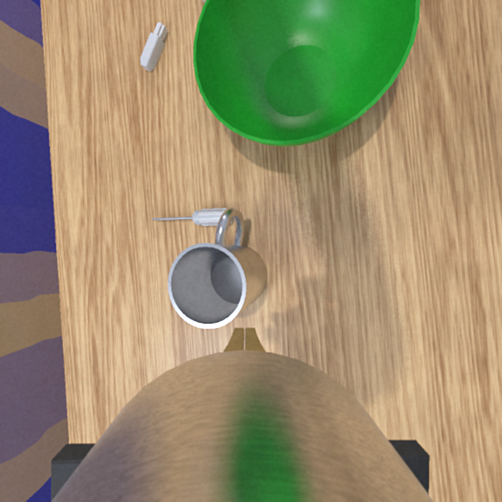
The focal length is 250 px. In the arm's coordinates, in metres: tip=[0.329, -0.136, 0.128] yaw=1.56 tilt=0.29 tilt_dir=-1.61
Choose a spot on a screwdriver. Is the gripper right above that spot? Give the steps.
Screwdriver: at (201, 217)
Spot straight below the gripper: (275, 299)
Offset right in the picture ~ -0.083 m
Offset up in the picture ~ 0.093 m
Picture right, in the arm's axes = (cos(yaw), sin(yaw)) = (cos(1.56), sin(1.56)) = (0.011, 1.000)
Picture up, in the arm's axes = (-sin(yaw), cos(yaw)) = (-1.000, 0.011)
Move = offset right * picture right + offset up * picture up = -0.083 * (0.011, 1.000) + 0.093 * (-1.000, 0.011) = (-0.094, -0.082) m
Goal = tip + move = (0.329, -0.136) + (-0.094, -0.082) = (0.235, -0.218) m
Distance to move = sqrt((-0.094)**2 + (-0.082)**2) = 0.125 m
Lined up (within 0.02 m)? 0.125 >= 0.02, so no
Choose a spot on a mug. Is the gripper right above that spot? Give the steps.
Mug: at (217, 277)
Spot straight below the gripper: (275, 299)
Offset right in the picture ~ -0.069 m
Offset up in the picture ~ 0.023 m
Picture right, in the arm's axes = (cos(yaw), sin(yaw)) = (cos(1.56), sin(1.56)) = (0.011, 1.000)
Picture up, in the arm's axes = (-sin(yaw), cos(yaw)) = (-1.000, 0.011)
Move = offset right * picture right + offset up * picture up = -0.069 * (0.011, 1.000) + 0.023 * (-1.000, 0.011) = (-0.024, -0.069) m
Goal = tip + move = (0.329, -0.136) + (-0.024, -0.069) = (0.305, -0.205) m
Distance to move = sqrt((-0.024)**2 + (-0.069)**2) = 0.073 m
Lined up (within 0.02 m)? 0.073 >= 0.02, so no
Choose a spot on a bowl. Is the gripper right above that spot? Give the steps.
Bowl: at (298, 63)
Spot straight below the gripper: (275, 299)
Offset right in the picture ~ 0.025 m
Offset up in the picture ~ 0.258 m
Picture right, in the arm's axes = (cos(yaw), sin(yaw)) = (cos(1.56), sin(1.56)) = (0.011, 1.000)
Picture up, in the arm's axes = (-sin(yaw), cos(yaw)) = (-1.000, 0.011)
Move = offset right * picture right + offset up * picture up = 0.025 * (0.011, 1.000) + 0.258 * (-1.000, 0.011) = (-0.258, 0.028) m
Goal = tip + move = (0.329, -0.136) + (-0.258, 0.028) = (0.071, -0.108) m
Distance to move = sqrt((-0.258)**2 + 0.028**2) = 0.260 m
Lined up (within 0.02 m)? 0.260 >= 0.02, so no
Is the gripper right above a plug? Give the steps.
Plug: at (153, 47)
Spot straight below the gripper: (275, 299)
Offset right in the picture ~ -0.150 m
Offset up in the picture ~ 0.303 m
Picture right, in the arm's axes = (cos(yaw), sin(yaw)) = (cos(1.56), sin(1.56)) = (0.011, 1.000)
Picture up, in the arm's axes = (-sin(yaw), cos(yaw)) = (-1.000, 0.011)
Move = offset right * picture right + offset up * picture up = -0.150 * (0.011, 1.000) + 0.303 * (-1.000, 0.011) = (-0.305, -0.147) m
Goal = tip + move = (0.329, -0.136) + (-0.305, -0.147) = (0.024, -0.283) m
Distance to move = sqrt((-0.305)**2 + (-0.147)**2) = 0.339 m
Lined up (within 0.02 m)? 0.339 >= 0.02, so no
